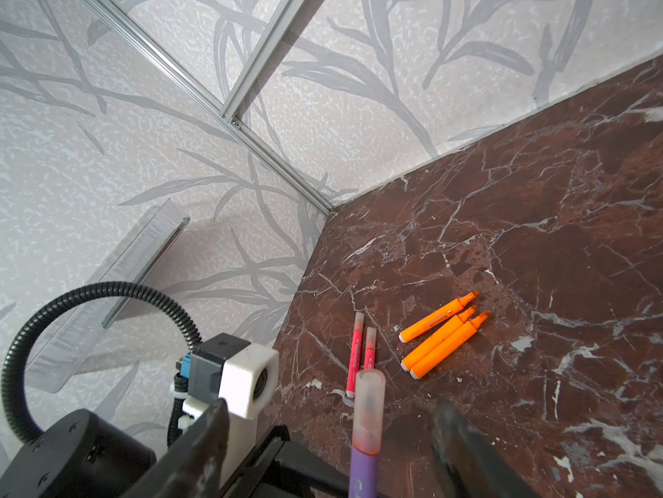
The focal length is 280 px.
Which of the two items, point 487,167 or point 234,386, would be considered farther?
point 487,167

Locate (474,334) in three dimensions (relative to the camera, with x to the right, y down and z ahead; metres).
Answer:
(0.175, 0.098, 0.347)

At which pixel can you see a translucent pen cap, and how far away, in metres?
(368, 410), 0.143 metres

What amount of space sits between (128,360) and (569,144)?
85.1cm

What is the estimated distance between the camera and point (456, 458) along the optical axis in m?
0.07

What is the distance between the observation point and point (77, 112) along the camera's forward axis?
58.3 cm

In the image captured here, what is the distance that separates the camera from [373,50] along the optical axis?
1.718ft

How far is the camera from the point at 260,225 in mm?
800

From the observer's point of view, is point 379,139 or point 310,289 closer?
point 379,139

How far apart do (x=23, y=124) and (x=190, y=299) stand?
446 mm

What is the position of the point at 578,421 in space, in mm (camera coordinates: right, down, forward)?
(211, 138, 242)

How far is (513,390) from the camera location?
28.7 centimetres

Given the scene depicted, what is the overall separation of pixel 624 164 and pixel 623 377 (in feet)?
0.75

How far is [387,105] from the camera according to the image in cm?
59.7

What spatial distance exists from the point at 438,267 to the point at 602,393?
22.9 cm

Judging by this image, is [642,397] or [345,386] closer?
[642,397]

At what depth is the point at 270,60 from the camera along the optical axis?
60.9 centimetres

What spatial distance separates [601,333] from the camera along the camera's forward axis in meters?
0.26
